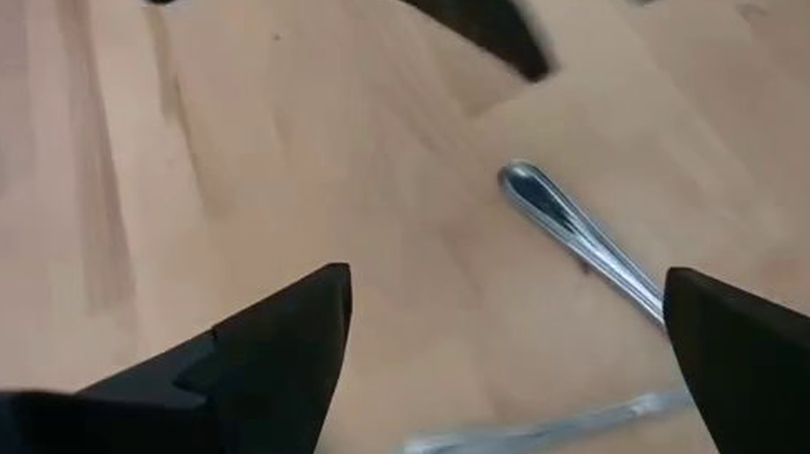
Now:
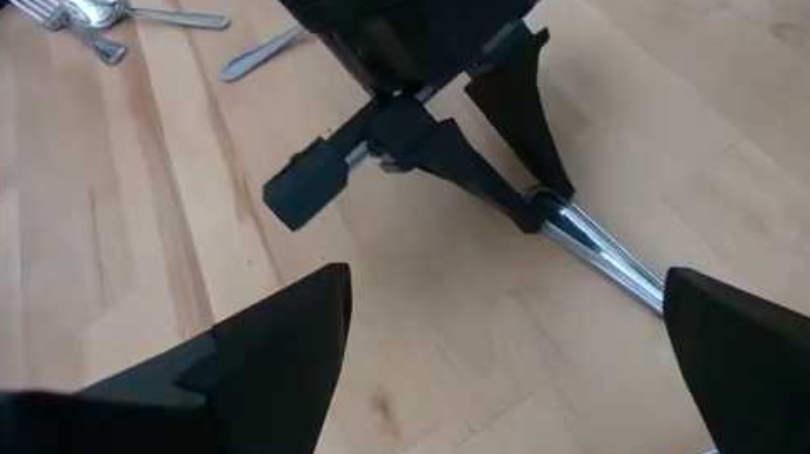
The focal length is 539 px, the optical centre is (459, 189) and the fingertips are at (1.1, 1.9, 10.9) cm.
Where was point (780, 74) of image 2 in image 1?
[739, 56]
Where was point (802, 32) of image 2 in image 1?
[766, 17]
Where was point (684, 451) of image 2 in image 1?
[589, 404]
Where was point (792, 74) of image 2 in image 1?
[748, 58]
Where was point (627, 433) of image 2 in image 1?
[537, 382]
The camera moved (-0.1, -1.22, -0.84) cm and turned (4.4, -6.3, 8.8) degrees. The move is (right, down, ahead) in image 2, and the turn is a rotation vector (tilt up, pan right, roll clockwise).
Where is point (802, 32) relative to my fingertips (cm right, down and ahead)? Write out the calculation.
In image 1: (766, 17)
Lens distortion: small
Corrected for the turn = (766, 17) rotated by (-4.4, 6.3, -8.8) degrees = (811, 0)
Parallax in y = 0 − 32 = -32 px
Pixels from centre = 0 − 189 = -189 px
Depth = (focal length × move down − pixels from centre × move ahead) ÷ parallax = (539 × (-1.22) − (-189) × (-0.84)) ÷ (-32) = (-657.58 − 158.76) ÷ (-32) = -816.34 ÷ (-32) = 25.5 cm
Right of the camera ≈ 16.4 cm
Down from the camera ≈ -7.5 cm
From the fingertips = (right, down, depth) − fingertips = (16.4, -7.5, 25.5) − (1.1, 1.9, 10.9) = (15.3, -9.4, 14.6) cm
Is that point where the fingertips would close? no
